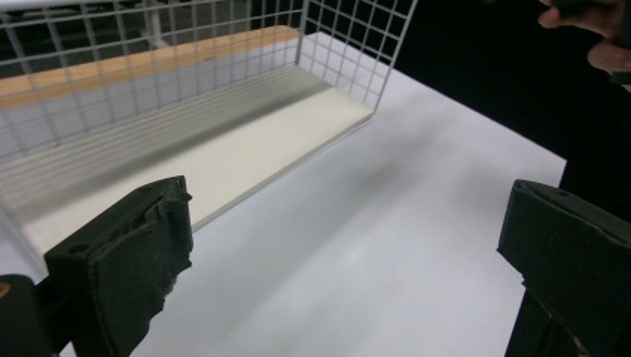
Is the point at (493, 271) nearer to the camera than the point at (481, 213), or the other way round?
The point at (493, 271) is the nearer one.
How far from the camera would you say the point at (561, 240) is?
The point at (561, 240) sits about 6.9 cm away.
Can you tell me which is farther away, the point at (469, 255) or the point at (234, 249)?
The more distant is the point at (469, 255).
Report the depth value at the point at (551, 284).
About 7.1 cm from the camera.
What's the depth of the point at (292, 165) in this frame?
Maybe 35.2 cm.
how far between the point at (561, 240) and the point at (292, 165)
~29.5 cm
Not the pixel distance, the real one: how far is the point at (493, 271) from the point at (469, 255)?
About 2.5 cm apart.
